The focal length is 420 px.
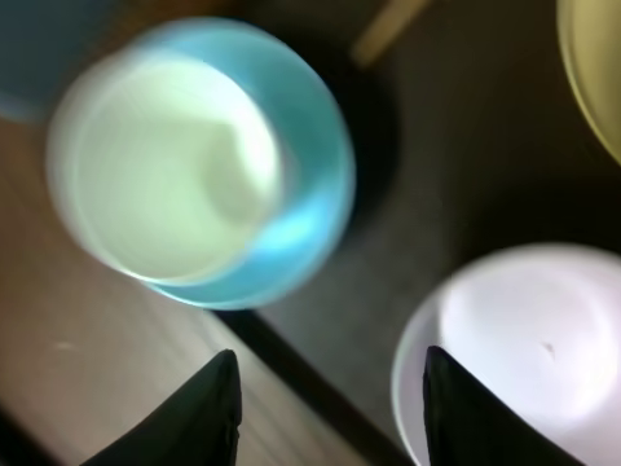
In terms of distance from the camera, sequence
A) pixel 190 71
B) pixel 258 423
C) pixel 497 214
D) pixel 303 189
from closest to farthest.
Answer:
pixel 190 71 < pixel 303 189 < pixel 497 214 < pixel 258 423

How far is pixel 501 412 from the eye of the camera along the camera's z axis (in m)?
0.064

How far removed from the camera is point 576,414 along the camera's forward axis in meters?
0.187

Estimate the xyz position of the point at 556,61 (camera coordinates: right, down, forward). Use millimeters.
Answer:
(115, -80, 190)

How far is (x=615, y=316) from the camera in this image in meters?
0.166

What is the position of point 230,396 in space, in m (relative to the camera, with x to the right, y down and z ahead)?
(-0.017, 0.034, 0.088)

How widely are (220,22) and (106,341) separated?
0.192 metres

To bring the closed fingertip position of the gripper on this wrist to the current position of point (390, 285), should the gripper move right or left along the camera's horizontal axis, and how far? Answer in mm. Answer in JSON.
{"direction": "right", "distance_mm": 38}

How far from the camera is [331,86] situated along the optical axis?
0.210 metres

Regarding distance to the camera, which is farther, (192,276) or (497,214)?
(497,214)

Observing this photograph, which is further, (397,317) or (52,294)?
(52,294)

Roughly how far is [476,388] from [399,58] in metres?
0.174

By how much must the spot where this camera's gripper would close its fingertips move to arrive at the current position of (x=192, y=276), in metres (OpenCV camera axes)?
(-0.042, -0.020, 0.047)

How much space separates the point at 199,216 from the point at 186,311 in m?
0.118

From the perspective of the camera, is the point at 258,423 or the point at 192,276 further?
the point at 258,423

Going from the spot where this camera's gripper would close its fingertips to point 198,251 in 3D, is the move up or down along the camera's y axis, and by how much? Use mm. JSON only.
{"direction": "up", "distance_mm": 28}

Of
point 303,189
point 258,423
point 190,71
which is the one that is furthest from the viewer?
point 258,423

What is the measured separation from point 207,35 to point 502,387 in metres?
0.211

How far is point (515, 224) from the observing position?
20.1 centimetres

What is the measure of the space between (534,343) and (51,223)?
27.1 cm

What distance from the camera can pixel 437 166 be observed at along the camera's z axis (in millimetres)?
205

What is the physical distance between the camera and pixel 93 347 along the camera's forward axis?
25.4 centimetres

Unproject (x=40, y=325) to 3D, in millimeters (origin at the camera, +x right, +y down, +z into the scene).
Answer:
(-164, 56, 260)

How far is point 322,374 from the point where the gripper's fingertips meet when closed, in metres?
0.139

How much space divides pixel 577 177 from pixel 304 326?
0.506 ft

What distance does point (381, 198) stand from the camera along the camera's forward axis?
0.695 feet

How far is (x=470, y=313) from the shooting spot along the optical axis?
197mm
